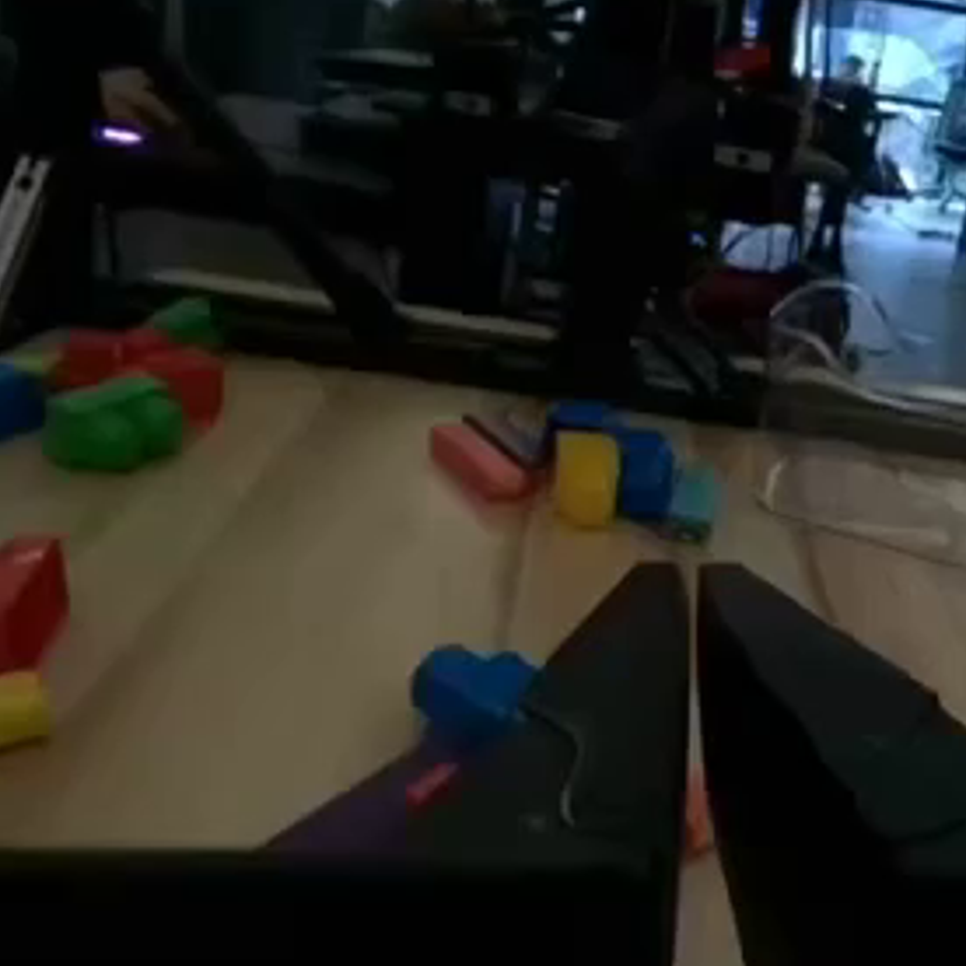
(1) Working left-to-right across the frame, which of the red block at column 491, row 477 and the green block at column 120, row 418 gets handled last, the red block at column 491, row 477 or the green block at column 120, row 418?
Solution: The red block.
(2) Poking the green block at column 120, row 418 so it moves toward the image's vertical centre line: left or right side?
Solution: Left.
